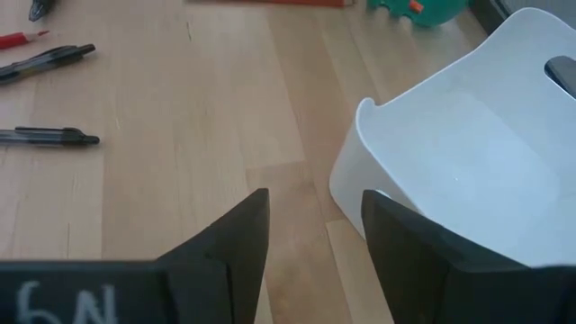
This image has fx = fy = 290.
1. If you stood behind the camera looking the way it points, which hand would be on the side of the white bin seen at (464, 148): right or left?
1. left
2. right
2. right
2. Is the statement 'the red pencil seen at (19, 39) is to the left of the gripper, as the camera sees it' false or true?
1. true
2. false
1. true
